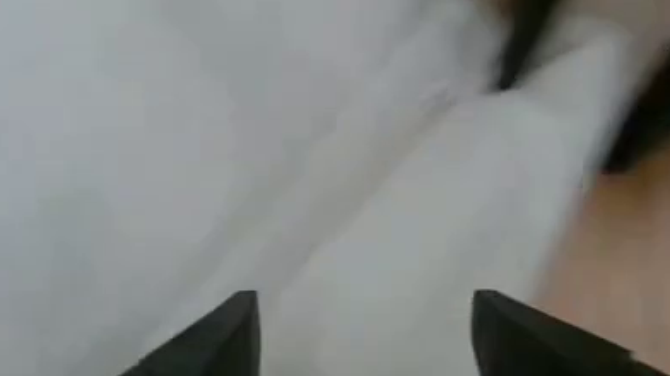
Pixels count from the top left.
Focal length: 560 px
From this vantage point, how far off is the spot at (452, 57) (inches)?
9.1
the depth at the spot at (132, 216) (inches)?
6.1
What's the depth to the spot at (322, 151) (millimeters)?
189
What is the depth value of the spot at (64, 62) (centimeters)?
17.0
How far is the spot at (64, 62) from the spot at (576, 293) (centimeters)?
18.9
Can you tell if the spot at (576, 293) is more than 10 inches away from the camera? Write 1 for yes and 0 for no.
0
